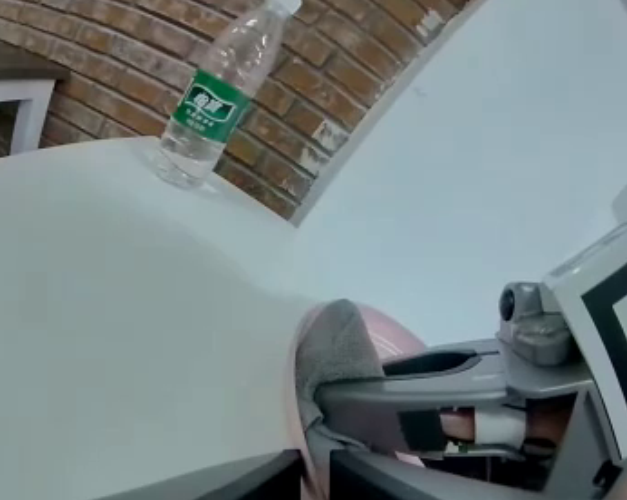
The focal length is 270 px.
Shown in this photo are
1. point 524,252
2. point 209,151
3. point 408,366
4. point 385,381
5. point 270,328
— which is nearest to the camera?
point 385,381

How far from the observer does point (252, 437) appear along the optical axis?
0.113m

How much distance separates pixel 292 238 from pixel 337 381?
268 millimetres

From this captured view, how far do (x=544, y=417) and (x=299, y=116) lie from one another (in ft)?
1.932

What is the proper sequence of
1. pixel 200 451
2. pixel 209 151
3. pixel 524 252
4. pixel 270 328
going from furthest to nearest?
pixel 524 252, pixel 209 151, pixel 270 328, pixel 200 451

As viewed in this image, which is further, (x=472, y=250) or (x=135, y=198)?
(x=472, y=250)

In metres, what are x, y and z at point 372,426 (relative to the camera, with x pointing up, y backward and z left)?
(-0.083, -0.111, -0.029)

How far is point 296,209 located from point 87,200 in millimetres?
459

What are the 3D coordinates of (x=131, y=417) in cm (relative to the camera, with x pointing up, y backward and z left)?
(-6.5, -8.7, 7.8)

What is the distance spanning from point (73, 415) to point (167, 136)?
0.276m

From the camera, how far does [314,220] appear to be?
0.427m

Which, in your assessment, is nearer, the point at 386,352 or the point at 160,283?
the point at 160,283

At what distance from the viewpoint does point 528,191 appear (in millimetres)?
391

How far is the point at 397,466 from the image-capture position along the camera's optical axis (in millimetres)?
72

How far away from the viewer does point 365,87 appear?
1.725ft

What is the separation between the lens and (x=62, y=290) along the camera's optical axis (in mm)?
112

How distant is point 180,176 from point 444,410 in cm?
31.5

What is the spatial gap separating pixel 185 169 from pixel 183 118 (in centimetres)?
5.3

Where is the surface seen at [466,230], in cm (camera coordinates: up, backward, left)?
(4.0, -42.1, -24.6)

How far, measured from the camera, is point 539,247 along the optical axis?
16.62 inches

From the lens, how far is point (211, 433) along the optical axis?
10.2 cm

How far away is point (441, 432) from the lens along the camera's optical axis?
9.2 centimetres

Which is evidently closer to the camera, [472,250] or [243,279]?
[243,279]
